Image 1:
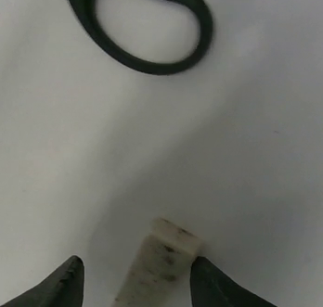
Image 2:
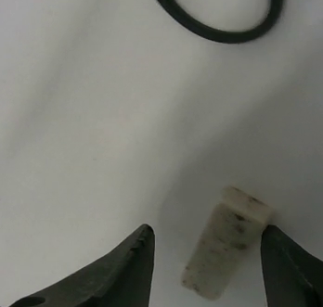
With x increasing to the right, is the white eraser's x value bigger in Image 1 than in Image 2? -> No
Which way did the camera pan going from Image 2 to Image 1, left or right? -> Right
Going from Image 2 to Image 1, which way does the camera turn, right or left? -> Right
